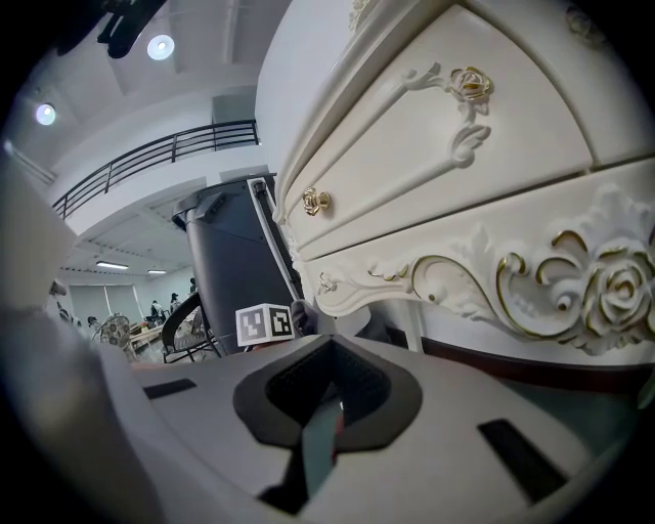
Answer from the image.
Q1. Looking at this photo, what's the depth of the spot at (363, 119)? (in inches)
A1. 3.9

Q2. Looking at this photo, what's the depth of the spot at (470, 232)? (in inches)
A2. 2.7

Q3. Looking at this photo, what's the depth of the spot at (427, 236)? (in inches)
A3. 3.6

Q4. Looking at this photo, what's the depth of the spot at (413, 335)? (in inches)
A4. 21.6

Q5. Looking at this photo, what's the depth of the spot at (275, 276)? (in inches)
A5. 20.7

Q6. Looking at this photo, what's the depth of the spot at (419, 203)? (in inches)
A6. 3.6

